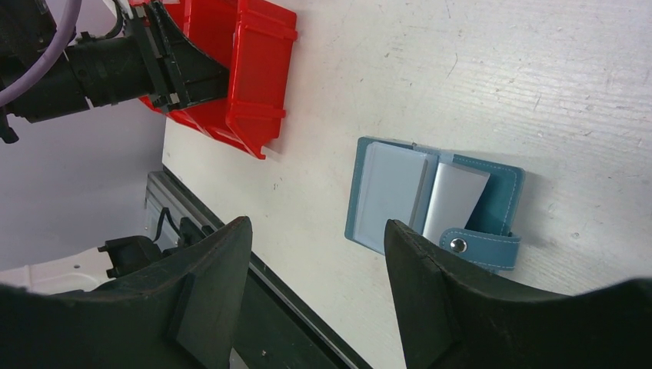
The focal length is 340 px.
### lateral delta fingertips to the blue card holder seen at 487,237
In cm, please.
right: 10.4 cm

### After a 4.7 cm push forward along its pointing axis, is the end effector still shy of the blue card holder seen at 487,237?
no

